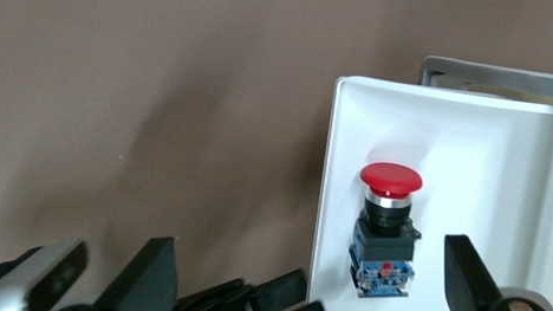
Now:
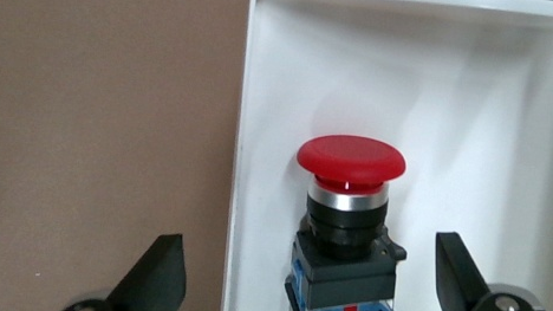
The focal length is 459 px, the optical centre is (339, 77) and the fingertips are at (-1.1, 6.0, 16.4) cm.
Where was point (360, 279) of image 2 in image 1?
[394, 247]
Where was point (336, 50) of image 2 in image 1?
[386, 112]
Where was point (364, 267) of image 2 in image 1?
[396, 241]
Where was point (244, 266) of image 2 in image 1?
[325, 236]
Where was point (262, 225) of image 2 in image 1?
[337, 213]
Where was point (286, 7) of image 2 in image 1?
[359, 89]
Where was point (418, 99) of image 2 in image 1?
[436, 142]
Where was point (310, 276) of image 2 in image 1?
[364, 242]
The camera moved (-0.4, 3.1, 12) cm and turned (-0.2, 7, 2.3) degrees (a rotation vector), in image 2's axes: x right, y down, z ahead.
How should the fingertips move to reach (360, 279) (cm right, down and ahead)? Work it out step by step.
In image 1: (394, 247)
Lens distortion: small
Without the rotation = (394, 247) rotated by (0.2, -7, -2.3) degrees = (344, 243)
Shift in y = 243 - 279 = -36 px
Pixels from centre = 243 - 77 = 166 px
Depth = (focal length * move down - pixels from centre * move ahead) / shift = (459 * 3.1 - 166 * 12) / (-36) = (1422.9 - 1992) / (-36) = -569.1 / (-36) = 15.8 cm
Right of the camera = (x - centre x) * depth / focal length = (360 - 339) * 15.8 / 459 = 0.7 cm
Down from the camera = (y - centre y) * depth / focal length = (279 - 77) * 15.8 / 459 = 7.0 cm
From the fingertips = (right, down, depth) - fingertips = (0.7, 7.0, 15.8) - (-1.1, 6.0, 16.4) = (1.8, 1.0, -0.6) cm
Between the fingers? yes
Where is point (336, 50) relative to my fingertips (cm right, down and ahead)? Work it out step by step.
In image 1: (386, 112)
Lens distortion: small
Without the rotation = (386, 112) rotated by (0.2, -7, -2.3) degrees = (331, 109)
Shift in y = 109 - 50 = 59 px
Pixels from centre = 109 - 77 = 32 px
Depth = (focal length * move down - pixels from centre * move ahead) / shift = (459 * 3.1 - 32 * 12) / 59 = (1422.9 - 384) / 59 = 1038.9 / 59 = 17.6 cm
Right of the camera = (x - centre x) * depth / focal length = (336 - 339) * 17.6 / 459 = -0.1 cm
Down from the camera = (y - centre y) * depth / focal length = (50 - 77) * 17.6 / 459 = -1.0 cm
From the fingertips = (right, down, depth) - fingertips = (-0.1, -1.0, 17.6) - (-1.1, 6.0, 16.4) = (1.0, -7.0, 1.2) cm
Between the fingers? no
